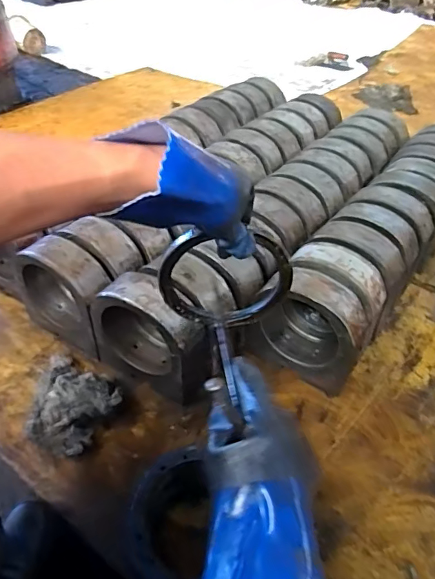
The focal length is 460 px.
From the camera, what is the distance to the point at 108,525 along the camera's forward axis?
0.783 m

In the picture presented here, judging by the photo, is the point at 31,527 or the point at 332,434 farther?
the point at 332,434

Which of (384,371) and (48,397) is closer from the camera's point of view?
(48,397)

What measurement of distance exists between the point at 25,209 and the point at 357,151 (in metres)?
1.243

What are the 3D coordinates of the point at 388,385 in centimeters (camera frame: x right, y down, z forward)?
(38.6, 21.8, 103.1)

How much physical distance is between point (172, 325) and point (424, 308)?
0.735 meters

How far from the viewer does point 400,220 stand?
3.561 ft

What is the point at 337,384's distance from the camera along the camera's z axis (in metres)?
1.027

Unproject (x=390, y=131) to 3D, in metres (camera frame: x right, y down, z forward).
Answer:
(0.570, -0.521, 1.506)

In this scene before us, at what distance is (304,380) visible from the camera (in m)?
1.027

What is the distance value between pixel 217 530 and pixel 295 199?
95.3 centimetres

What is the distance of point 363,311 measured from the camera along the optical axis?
91.5cm

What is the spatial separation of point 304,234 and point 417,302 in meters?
0.377

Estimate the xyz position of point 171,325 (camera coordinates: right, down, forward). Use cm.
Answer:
(-8.5, 6.6, 84.1)

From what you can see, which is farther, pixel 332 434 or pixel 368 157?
pixel 368 157

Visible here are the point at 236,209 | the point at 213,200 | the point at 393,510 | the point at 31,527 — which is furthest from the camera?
the point at 393,510

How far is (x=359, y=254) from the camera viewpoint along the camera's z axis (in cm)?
99.3

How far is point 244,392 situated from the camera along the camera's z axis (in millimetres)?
382

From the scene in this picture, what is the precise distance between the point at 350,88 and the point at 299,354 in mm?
2087

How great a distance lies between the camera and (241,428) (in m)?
0.353

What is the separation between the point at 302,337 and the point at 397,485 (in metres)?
0.343

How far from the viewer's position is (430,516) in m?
0.825

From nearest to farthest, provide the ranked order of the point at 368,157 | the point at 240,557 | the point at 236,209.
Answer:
the point at 240,557
the point at 236,209
the point at 368,157
